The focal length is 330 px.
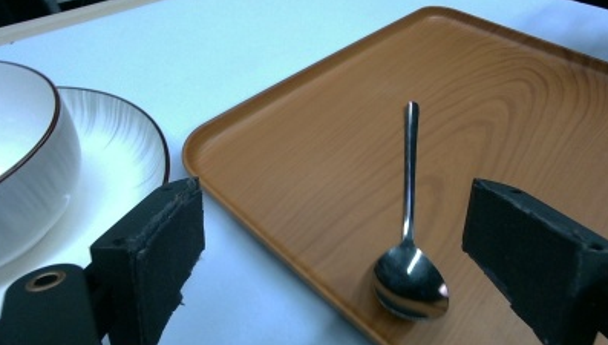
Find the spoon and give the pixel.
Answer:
[409,250]

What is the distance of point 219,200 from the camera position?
7.73 inches

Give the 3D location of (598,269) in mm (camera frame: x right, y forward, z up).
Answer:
(56, 62, -18)

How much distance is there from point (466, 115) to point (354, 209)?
0.145 metres

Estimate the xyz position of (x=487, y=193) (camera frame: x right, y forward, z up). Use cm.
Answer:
(4.9, 8.8, -0.6)

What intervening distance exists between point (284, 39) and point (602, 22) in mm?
421

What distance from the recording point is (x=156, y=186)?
190 millimetres

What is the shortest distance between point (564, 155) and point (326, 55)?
8.82 inches

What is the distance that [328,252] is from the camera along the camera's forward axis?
0.186 m

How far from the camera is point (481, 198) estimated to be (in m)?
0.090

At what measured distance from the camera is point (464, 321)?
164 mm

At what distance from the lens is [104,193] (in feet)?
0.660

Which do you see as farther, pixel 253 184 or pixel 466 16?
pixel 466 16

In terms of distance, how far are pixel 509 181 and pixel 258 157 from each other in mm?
176

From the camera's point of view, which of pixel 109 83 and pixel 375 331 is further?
pixel 109 83

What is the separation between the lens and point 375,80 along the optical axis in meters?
0.308

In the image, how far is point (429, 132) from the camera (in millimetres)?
261

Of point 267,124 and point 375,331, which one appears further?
point 267,124
